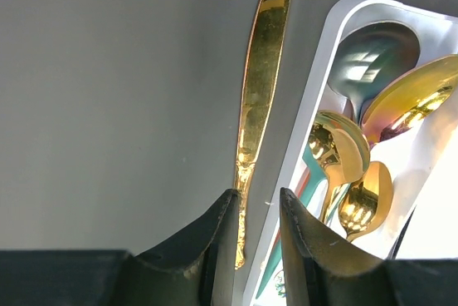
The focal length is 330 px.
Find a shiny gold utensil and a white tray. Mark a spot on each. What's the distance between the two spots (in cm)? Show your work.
Shiny gold utensil: pixel (265, 47), depth ≈ 18.6 cm
White tray: pixel (411, 155), depth ≈ 21.3 cm
Gap in the image plane ≈ 11.5 cm
Depth gap = 21.3 - 18.6 = 2.7 cm
Straight-line distance = sqrt(gap in the image plane^2 + depth gap^2) = sqrt(11.5^2 + 2.7^2) = 11.8 cm
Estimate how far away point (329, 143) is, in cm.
17.1
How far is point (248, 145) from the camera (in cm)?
21.7
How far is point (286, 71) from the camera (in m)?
0.193
